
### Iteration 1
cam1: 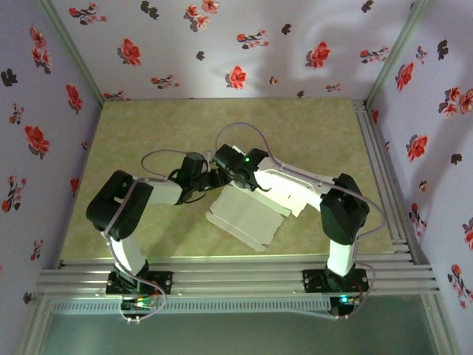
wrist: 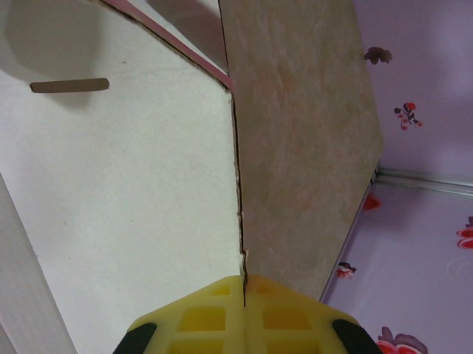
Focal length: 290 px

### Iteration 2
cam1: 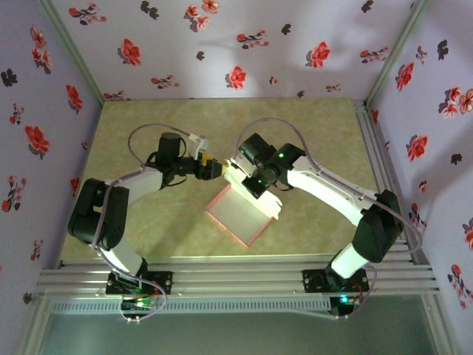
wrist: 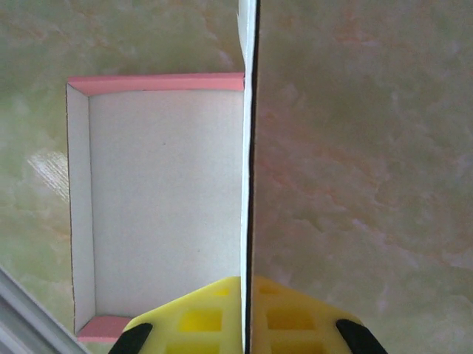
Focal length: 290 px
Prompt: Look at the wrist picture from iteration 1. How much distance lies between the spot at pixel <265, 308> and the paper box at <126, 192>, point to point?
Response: Around 3.2 inches


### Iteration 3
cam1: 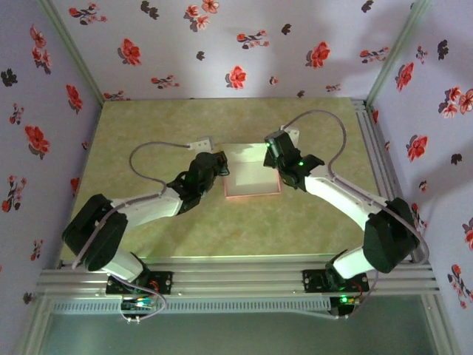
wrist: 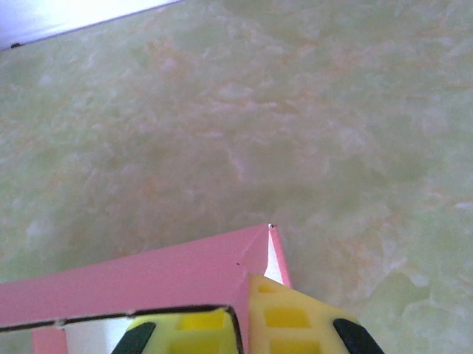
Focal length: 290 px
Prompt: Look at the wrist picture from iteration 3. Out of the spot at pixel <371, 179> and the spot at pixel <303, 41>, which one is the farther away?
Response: The spot at pixel <303, 41>

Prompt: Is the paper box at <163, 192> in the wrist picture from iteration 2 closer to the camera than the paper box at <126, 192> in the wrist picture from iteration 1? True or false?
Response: False

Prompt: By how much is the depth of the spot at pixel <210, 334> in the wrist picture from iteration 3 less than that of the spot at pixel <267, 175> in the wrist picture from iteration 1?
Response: 10.8 inches

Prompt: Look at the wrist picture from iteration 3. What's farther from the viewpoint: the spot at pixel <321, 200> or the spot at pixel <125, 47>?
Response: The spot at pixel <125, 47>

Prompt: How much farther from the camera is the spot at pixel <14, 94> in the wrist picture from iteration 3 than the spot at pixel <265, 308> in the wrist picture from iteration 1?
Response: 13.1 inches

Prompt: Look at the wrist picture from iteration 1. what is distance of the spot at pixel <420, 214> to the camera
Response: Around 23.9 inches

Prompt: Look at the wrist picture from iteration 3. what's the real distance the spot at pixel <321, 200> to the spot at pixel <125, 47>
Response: Around 13.2 inches

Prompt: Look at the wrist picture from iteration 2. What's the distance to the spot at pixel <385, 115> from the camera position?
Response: Around 9.4 inches

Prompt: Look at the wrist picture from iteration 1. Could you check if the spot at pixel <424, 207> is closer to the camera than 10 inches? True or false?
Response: False

